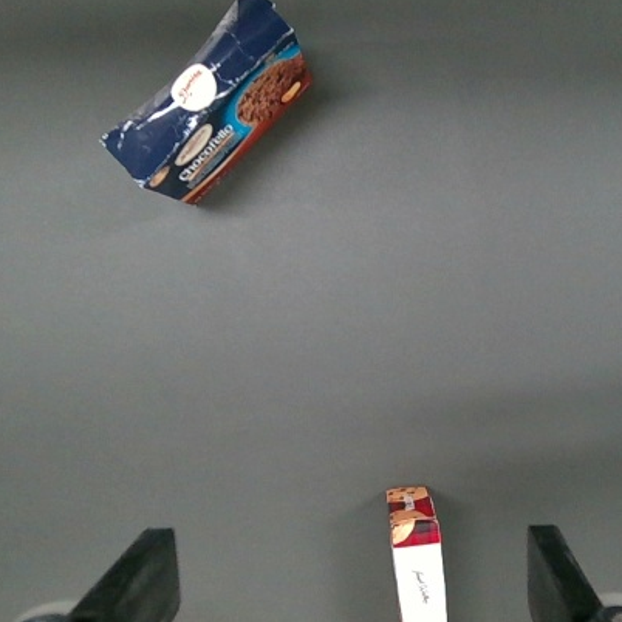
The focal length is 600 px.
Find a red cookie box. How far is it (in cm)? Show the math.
Position in the image: (418, 599)
Edge pixels: (398, 595), (444, 591)
Size in the image = sqrt((444 - 398)**2 + (595 - 591)**2) = 46 px
Real size ~ 3.9 cm
Distance from the camera = focal length * real size / size in the image = 600 * 3.9 / 46 = 50.9 cm
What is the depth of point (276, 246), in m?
0.547
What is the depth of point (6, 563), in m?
0.574
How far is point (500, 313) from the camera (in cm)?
55.9
